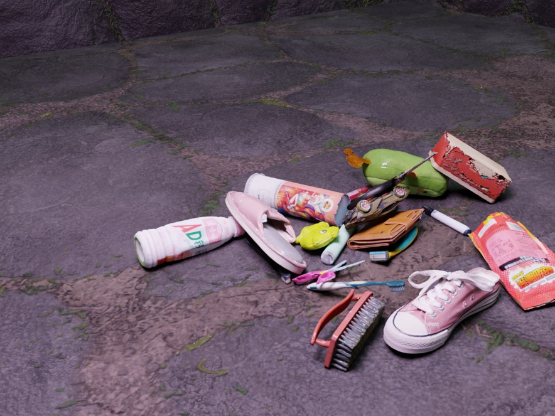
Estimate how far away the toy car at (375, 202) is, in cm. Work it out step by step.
Edges: (352, 209), (400, 191)
Real span across the view ≈ 10.9 cm
Span in pixels = sqrt((400 - 352)^2 + (209 - 191)^2) = 51 px
Focal length ≈ 580 px
Distance = focal length * real span / span in pixels = 580 * 10.9 / 51 = 124.0 cm
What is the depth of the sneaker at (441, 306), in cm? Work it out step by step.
Edges: (387, 345), (483, 267)
Real span across the view ≈ 19.0 cm
Span in pixels = sqrt((483 - 387)^2 + (345 - 267)^2) = 124 px
Distance = focal length * real span / span in pixels = 580 * 19.0 / 124 = 88.9 cm
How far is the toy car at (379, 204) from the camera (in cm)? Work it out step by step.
Edges: (342, 220), (409, 192)
Real span across the view ≈ 13.9 cm
Span in pixels = sqrt((409 - 342)^2 + (220 - 192)^2) = 73 px
Distance = focal length * real span / span in pixels = 580 * 13.9 / 73 = 110.4 cm
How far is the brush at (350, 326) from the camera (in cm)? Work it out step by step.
Edges: (372, 292), (324, 365)
Real span across the view ≈ 12.9 cm
Span in pixels = sqrt((372 - 324)^2 + (365 - 292)^2) = 87 px
Distance = focal length * real span / span in pixels = 580 * 12.9 / 87 = 86.0 cm
